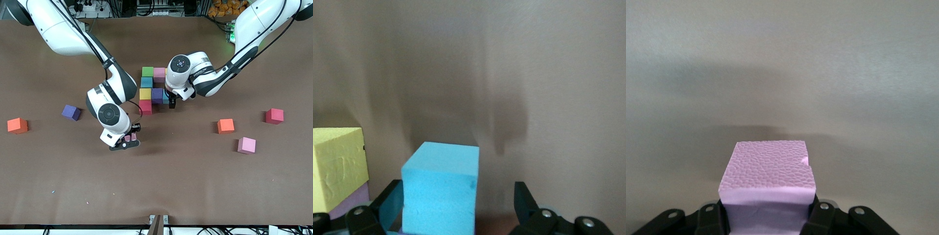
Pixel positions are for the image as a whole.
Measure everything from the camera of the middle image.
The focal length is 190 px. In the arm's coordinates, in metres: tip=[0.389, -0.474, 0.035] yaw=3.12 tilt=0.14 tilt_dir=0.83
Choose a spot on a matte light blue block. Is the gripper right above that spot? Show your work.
Matte light blue block: at (441, 191)
Where the gripper would land: (458, 191)
Gap right in the image ~ -0.010 m
Gap up in the image ~ 0.012 m
Image right, in the arm's axes = (cos(yaw), sin(yaw)) = (cos(3.12), sin(3.12)) = (-1.000, 0.022)
Image up, in the arm's axes = (-sin(yaw), cos(yaw)) = (-0.022, -1.000)
Move = gap right * image right + gap up * image up = -0.010 * (-1.000, 0.022) + 0.012 * (-0.022, -1.000) = (0.010, -0.012) m
Target = tip + move = (0.389, -0.474) + (0.010, -0.012) = (0.399, -0.486) m
Length of the move = sqrt(0.010**2 + (-0.012)**2) = 0.016 m
Lined up (within 0.02 m)? 0.016 < 0.02, so yes
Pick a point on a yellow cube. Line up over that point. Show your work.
Yellow cube: at (338, 167)
Where the gripper would land: (458, 191)
Gap right in the image ~ -0.113 m
Gap up in the image ~ 0.018 m
Image right, in the arm's axes = (cos(yaw), sin(yaw)) = (cos(3.12), sin(3.12)) = (-1.000, 0.022)
Image up, in the arm's axes = (-sin(yaw), cos(yaw)) = (-0.022, -1.000)
Move = gap right * image right + gap up * image up = -0.113 * (-1.000, 0.022) + 0.018 * (-0.022, -1.000) = (0.113, -0.020) m
Target = tip + move = (0.389, -0.474) + (0.113, -0.020) = (0.502, -0.494) m
Length of the move = sqrt(0.113**2 + (-0.020)**2) = 0.115 m
Lined up before moving (within 0.02 m)? 0.115 >= 0.02, so no
